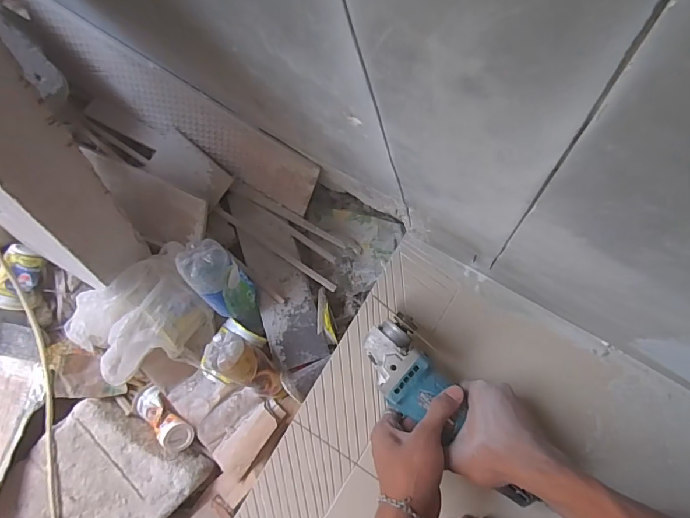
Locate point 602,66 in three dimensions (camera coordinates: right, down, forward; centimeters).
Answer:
(8.6, -6.4, 13.8)

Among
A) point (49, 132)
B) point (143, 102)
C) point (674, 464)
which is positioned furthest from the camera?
point (143, 102)

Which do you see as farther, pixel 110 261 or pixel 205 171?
pixel 205 171

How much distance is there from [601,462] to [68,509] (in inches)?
27.52

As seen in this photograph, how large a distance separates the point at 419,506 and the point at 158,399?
1.399 feet

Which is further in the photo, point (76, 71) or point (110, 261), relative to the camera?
point (76, 71)

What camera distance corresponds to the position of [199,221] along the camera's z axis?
1.931 feet

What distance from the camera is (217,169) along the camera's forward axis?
0.605 m

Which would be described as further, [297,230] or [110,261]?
[297,230]

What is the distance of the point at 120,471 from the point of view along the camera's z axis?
1.915ft

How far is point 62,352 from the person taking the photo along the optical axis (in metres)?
0.625

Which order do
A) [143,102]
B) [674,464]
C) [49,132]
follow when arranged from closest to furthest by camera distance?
[49,132]
[674,464]
[143,102]

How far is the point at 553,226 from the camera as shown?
0.911 feet

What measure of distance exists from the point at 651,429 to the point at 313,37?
535mm

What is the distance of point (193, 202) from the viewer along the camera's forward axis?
1.888 feet

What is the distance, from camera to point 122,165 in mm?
614

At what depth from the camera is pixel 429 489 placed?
1.238 feet

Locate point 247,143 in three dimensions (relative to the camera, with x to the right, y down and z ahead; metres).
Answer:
(-0.123, -0.146, 0.558)

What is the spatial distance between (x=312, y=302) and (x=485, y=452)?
324 mm

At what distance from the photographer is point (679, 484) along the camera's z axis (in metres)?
0.432

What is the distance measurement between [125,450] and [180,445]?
0.230ft

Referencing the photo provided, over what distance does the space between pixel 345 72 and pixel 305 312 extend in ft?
1.354

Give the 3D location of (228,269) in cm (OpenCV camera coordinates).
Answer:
(-14.6, 1.5, 54.7)
